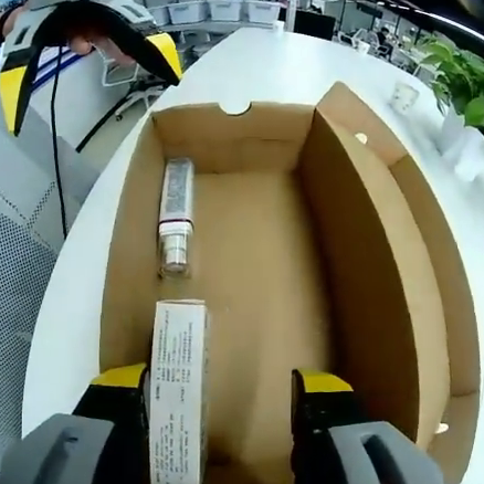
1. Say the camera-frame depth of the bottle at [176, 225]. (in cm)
The camera is 18.5 centimeters from the bottle at [176, 225].
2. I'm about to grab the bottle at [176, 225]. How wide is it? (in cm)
It's about 2.7 centimeters across.
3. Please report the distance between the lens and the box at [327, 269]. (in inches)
Roughly 7.4 inches from the viewpoint.
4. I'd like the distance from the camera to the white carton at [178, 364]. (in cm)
Approximately 10.8 centimeters.
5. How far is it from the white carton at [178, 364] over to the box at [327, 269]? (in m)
About 0.147 meters, straight-line.
